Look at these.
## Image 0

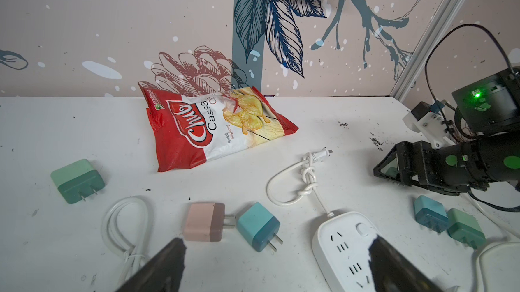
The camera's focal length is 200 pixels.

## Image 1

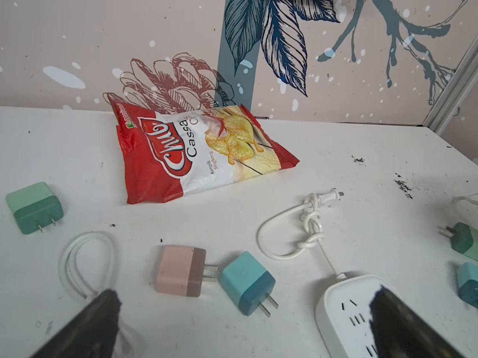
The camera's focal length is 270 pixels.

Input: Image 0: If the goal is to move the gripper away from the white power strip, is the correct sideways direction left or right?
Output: left
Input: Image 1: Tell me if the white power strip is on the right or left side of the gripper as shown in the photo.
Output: right
